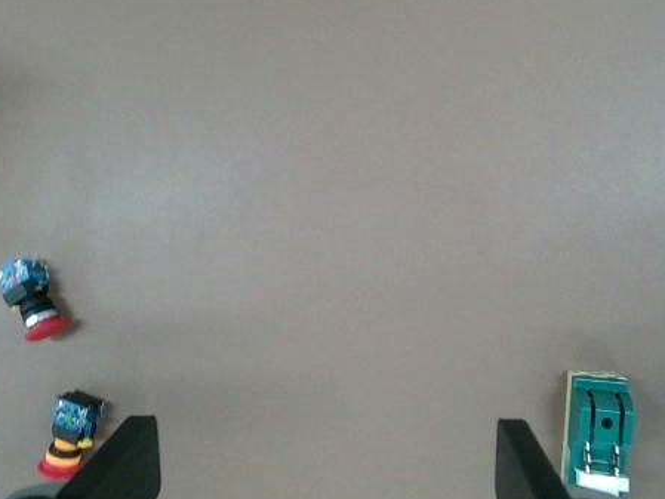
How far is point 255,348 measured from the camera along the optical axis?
540 mm

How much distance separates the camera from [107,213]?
22.29 inches

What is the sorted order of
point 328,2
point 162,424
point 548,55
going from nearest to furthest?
point 548,55, point 328,2, point 162,424

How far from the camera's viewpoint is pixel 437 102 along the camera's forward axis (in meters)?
0.505

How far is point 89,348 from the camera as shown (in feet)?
1.875

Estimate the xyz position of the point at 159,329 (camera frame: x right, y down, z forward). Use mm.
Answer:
(-164, 76, 558)

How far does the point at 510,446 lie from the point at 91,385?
1.717 ft

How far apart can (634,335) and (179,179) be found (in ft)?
1.418

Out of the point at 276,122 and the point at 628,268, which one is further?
the point at 276,122

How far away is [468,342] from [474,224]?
105 millimetres

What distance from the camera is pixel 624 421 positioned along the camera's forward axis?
43.5cm

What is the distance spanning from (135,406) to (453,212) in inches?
13.91

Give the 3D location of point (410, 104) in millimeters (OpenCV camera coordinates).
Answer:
(71, -130, 510)

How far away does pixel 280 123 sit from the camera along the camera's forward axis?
532mm

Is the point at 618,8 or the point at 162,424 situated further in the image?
the point at 162,424

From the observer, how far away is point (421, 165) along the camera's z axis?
509 mm

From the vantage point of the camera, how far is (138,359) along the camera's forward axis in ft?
1.843

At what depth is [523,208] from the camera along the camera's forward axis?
49.2 centimetres

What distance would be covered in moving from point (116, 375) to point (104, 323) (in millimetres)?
51

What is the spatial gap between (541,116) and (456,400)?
0.855 feet

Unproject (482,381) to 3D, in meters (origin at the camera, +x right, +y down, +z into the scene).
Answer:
(0.132, 0.116, 0.501)

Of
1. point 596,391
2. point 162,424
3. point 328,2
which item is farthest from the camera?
point 162,424

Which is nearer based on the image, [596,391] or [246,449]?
[596,391]
